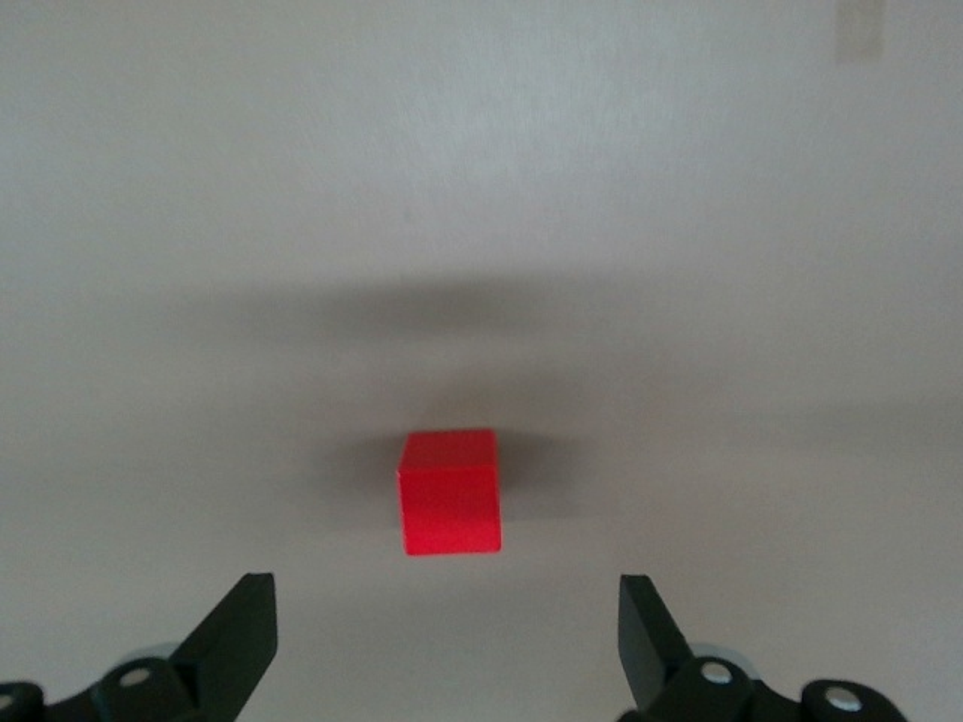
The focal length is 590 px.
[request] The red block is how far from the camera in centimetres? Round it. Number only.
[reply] 28
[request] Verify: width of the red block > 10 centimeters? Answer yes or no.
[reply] No
